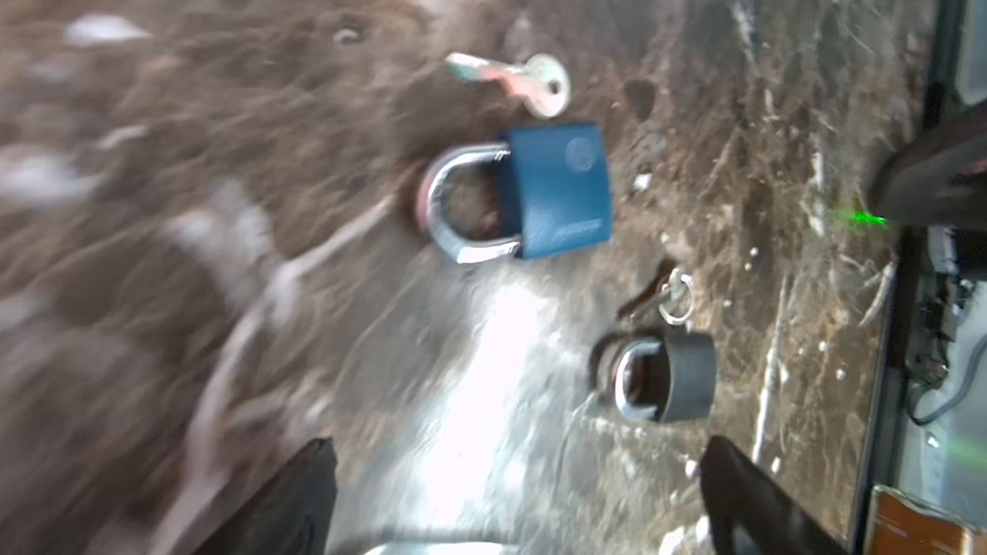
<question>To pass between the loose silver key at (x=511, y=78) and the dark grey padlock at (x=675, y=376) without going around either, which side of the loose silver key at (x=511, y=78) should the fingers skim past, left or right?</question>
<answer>right</answer>
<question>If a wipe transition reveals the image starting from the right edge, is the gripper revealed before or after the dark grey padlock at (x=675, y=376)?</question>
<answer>after</answer>
